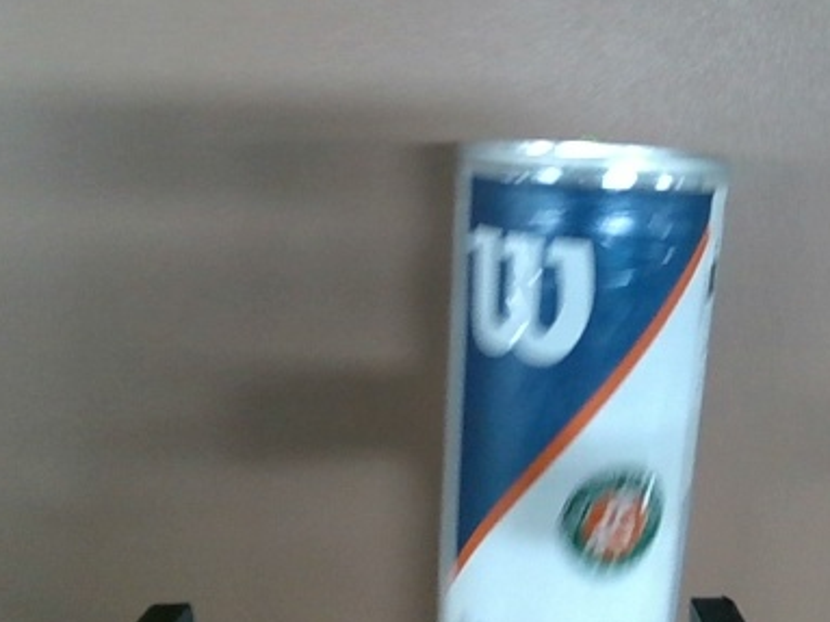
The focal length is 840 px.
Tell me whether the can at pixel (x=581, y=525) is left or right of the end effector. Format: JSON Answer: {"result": "right"}
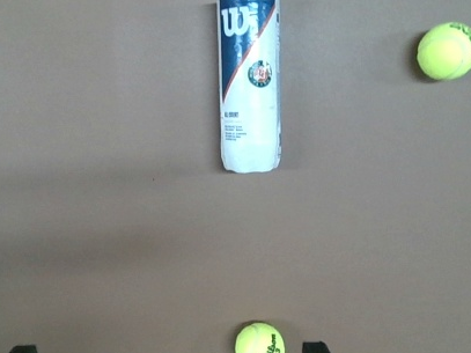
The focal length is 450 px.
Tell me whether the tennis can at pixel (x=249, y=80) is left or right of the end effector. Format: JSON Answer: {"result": "right"}
